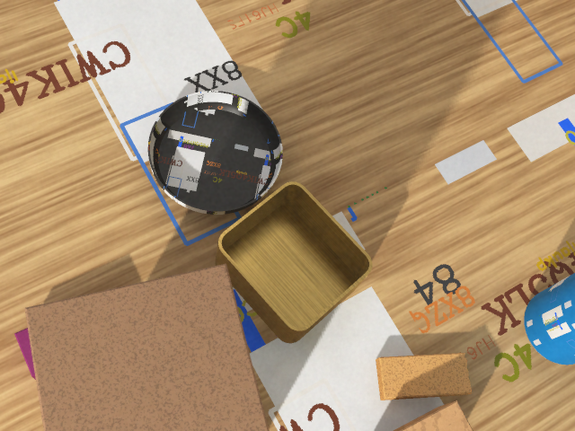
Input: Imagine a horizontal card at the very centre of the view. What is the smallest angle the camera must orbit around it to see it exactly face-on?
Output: 23 degrees.
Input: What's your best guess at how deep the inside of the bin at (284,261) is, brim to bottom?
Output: 0.04 m.
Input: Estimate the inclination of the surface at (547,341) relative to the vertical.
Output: 0 degrees.
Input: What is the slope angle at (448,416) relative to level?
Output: 0 degrees.
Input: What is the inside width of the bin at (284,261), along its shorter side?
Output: 0.07 m.
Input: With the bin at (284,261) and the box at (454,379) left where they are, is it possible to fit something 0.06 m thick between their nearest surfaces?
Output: No.
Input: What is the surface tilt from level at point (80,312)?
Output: 0 degrees.
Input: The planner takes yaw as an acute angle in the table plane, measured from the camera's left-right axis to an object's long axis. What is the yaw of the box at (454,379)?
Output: 4 degrees.
